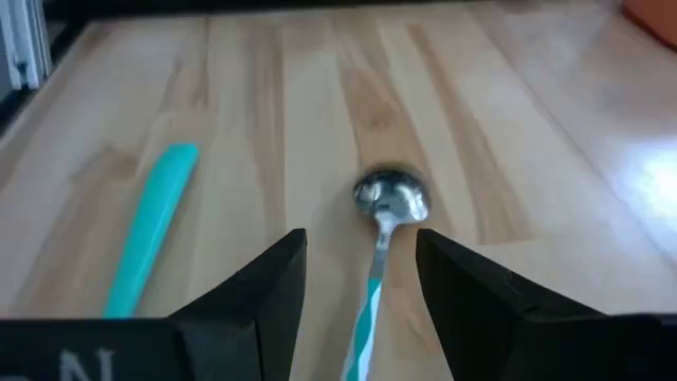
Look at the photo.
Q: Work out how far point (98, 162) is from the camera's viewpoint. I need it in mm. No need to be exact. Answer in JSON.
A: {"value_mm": 202}
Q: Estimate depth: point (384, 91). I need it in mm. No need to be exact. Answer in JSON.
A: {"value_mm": 246}
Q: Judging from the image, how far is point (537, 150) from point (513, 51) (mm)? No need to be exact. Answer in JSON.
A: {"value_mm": 119}
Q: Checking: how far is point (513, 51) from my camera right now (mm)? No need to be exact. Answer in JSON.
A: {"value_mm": 282}
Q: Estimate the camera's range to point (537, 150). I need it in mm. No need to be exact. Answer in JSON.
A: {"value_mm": 209}
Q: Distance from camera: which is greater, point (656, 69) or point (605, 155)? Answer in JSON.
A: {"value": "point (656, 69)"}
